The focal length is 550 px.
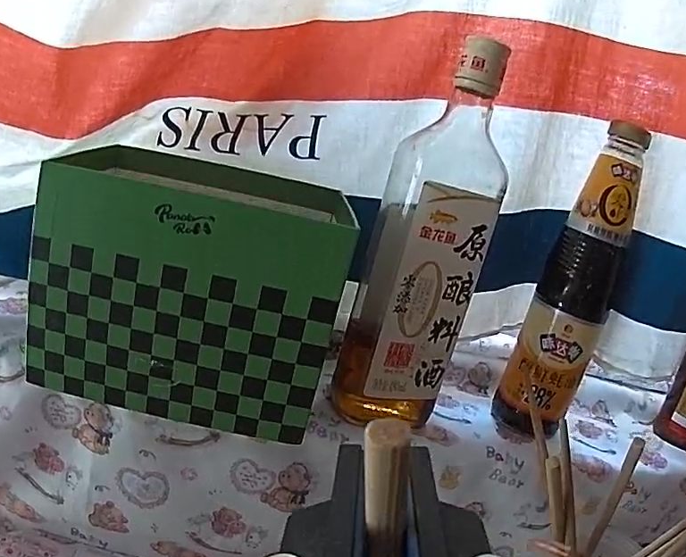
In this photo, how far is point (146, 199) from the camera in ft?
0.857

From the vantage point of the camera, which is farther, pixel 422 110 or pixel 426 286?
pixel 422 110

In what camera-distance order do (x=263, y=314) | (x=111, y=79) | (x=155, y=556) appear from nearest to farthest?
(x=263, y=314), (x=111, y=79), (x=155, y=556)

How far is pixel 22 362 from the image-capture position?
12.14 inches

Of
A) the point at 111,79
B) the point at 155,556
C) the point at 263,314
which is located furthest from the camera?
the point at 155,556

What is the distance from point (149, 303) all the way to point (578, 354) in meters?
0.291

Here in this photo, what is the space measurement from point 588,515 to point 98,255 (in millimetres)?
389

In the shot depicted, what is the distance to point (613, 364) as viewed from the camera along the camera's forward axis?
0.383m

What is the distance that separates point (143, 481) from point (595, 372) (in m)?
0.407

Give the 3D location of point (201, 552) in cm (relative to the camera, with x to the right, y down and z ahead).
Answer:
(-10.3, 19.0, 34.3)

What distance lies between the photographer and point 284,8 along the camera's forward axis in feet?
1.082

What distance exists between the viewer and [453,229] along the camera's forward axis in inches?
12.58

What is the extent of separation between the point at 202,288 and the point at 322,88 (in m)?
0.176

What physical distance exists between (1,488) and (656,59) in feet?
1.886

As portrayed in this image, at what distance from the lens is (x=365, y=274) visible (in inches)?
13.66

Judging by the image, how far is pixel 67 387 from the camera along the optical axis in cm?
28.9

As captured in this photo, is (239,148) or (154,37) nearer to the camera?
(154,37)

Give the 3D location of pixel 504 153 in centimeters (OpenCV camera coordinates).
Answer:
(11.0, -8.8, 36.2)

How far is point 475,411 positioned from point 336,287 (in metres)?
0.194

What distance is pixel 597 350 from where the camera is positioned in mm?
394

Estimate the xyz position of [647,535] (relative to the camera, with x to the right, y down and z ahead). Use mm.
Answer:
(262, 219, 383)

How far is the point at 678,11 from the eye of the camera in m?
0.316

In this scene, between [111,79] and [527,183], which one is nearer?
[111,79]
